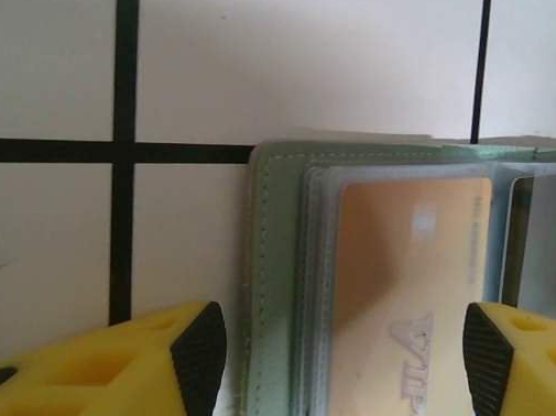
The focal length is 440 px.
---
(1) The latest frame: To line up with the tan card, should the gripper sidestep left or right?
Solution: right
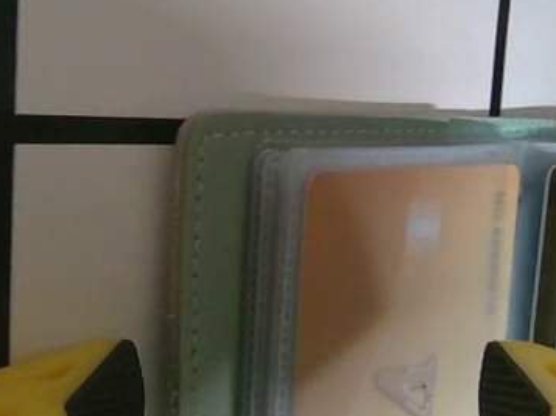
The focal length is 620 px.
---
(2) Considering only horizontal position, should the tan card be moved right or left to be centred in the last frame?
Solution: left
